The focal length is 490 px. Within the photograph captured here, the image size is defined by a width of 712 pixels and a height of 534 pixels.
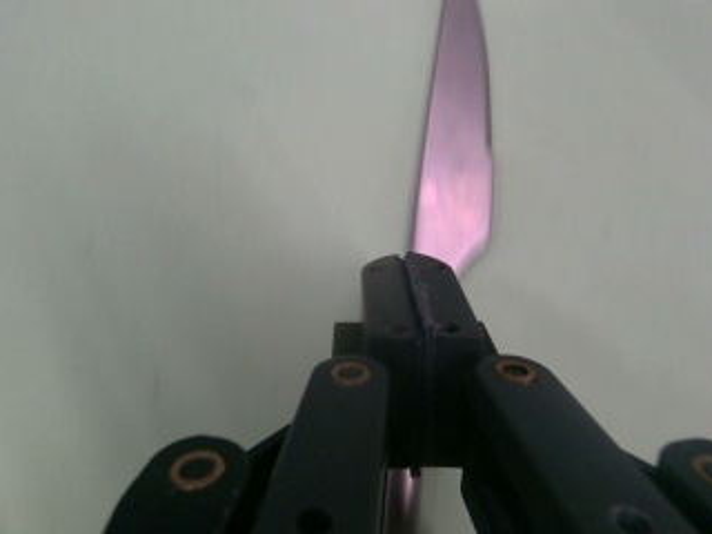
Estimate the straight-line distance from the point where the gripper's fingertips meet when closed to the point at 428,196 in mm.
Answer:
40

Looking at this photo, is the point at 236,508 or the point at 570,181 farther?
the point at 570,181

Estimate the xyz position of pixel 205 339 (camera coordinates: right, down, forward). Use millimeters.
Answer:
(-43, 21, 140)

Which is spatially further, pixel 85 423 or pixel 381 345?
pixel 85 423

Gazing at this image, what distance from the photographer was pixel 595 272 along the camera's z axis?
0.130m

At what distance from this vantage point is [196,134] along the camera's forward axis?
0.154m

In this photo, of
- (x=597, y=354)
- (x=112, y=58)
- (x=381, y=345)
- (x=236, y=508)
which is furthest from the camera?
(x=112, y=58)

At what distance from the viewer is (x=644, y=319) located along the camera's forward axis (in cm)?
12.6

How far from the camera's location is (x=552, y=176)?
136 millimetres

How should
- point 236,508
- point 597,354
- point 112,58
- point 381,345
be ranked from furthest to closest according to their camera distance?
1. point 112,58
2. point 597,354
3. point 381,345
4. point 236,508

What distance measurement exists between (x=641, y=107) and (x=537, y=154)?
0.106ft

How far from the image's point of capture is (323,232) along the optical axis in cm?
14.2

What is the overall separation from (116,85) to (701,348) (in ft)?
0.626

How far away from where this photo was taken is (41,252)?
0.152m

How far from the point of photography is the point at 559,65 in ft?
0.467

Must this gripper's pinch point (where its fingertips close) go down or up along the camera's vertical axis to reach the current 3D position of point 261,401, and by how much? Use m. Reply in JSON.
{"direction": "down", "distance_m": 0.031}

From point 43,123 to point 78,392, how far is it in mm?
91

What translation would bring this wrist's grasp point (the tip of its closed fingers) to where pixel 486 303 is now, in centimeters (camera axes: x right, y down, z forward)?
(2.6, 0.4, 1.9)

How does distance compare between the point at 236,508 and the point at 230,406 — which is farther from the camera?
the point at 230,406

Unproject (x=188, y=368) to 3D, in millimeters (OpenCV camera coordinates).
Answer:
(-48, 29, 139)

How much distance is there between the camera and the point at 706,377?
0.121m

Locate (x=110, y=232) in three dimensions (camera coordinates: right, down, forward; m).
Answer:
(-0.077, -0.011, 0.151)

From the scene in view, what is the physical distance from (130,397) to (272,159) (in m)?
0.082

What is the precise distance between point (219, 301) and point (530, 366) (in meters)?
0.096

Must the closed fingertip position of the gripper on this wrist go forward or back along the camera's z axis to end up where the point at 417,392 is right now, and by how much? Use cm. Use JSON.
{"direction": "back", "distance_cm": 3.5}

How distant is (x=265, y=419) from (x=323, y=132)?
0.086m

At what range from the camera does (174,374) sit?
0.139 meters
